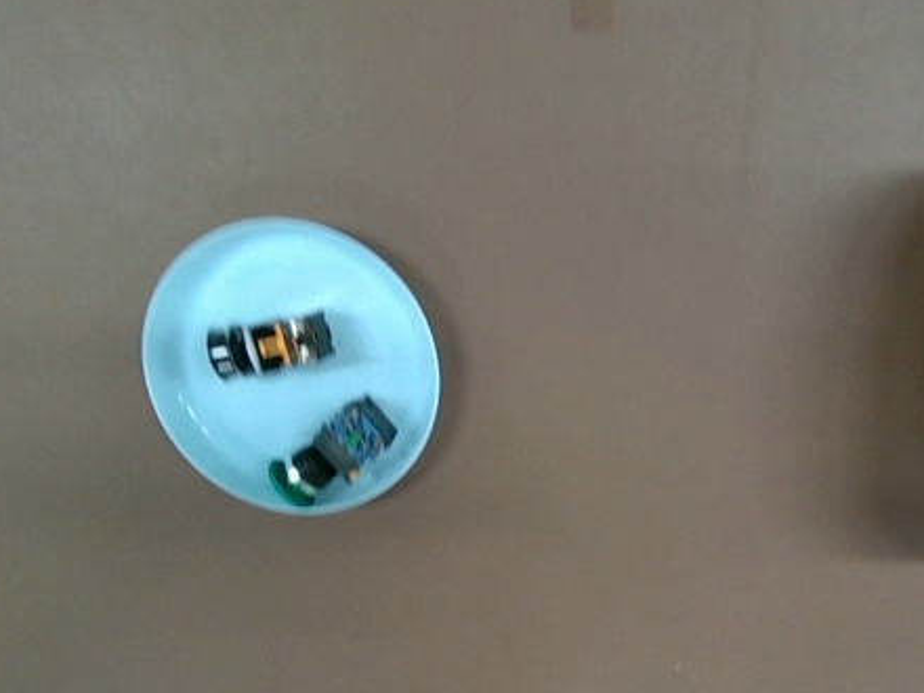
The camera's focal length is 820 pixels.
How wide must the gripper open to fit around the light blue plate @ x=257, y=269?
=> 7.2 in
Can you tell how far the light blue plate @ x=257, y=269 is from the camera?
=> 19.8 in
